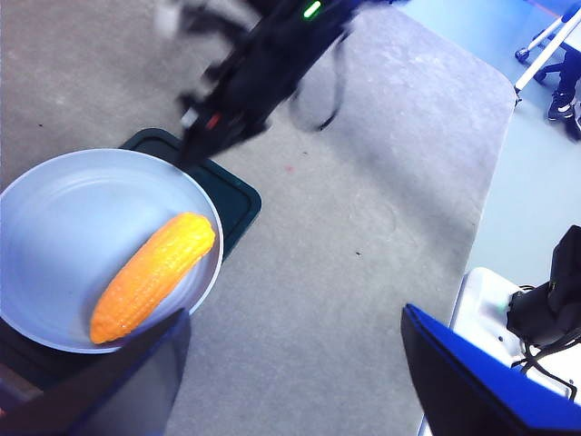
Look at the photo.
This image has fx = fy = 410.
Input: In this image, is the corn at pixel column 155, row 274 less than 100 millimetres from the tips of the fingers? True or false?
Output: False
